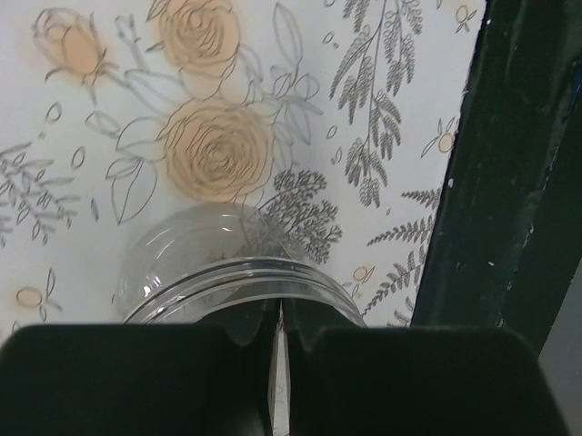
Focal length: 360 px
(1) In this picture, how far from the camera is the spot at pixel [31, 17] in cm?
Solution: 10.3 centimeters
(2) distance from the spot at pixel [22, 204] to the spot at pixel [496, 135] in cm?
Solution: 20.3 centimeters
(3) What's the distance to the spot at pixel [22, 204] from the camera position in cm?
Solution: 12.0 centimeters
(4) Is the spot at pixel [134, 80] or the spot at pixel [496, 135] the nearer one?
Solution: the spot at pixel [134, 80]
(5) Estimate the distance between the camera and the spot at pixel [320, 44]. (Unit: cm)
Solution: 13.0 centimeters
(6) Q: distance between the spot at pixel [320, 44] and the spot at pixel [565, 34] in cm?
Solution: 12.3 centimeters
(7) How much distance separates the camera from the spot at pixel [565, 34] in cm?
Solution: 16.3 centimeters
